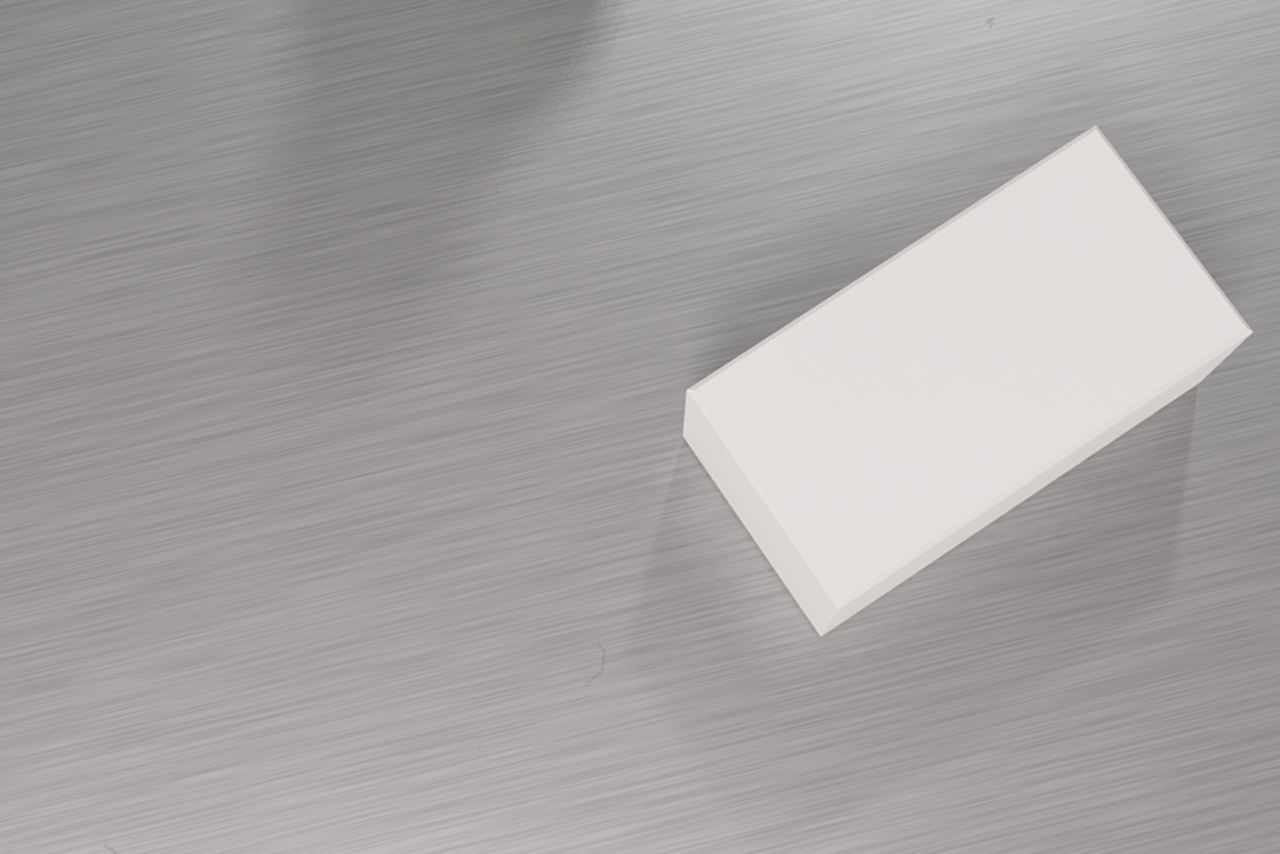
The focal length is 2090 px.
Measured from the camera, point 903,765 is 32.5 centimeters away.
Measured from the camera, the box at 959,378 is 30.5 centimeters away.
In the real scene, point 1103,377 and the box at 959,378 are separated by 2.1 centimeters, point to point.
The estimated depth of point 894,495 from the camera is 30.1 centimeters.
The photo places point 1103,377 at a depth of 30.5 centimeters.
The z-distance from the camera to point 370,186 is 34.6 centimeters.
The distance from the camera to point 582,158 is 34.7 centimeters.
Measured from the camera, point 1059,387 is 30.5 centimeters away.
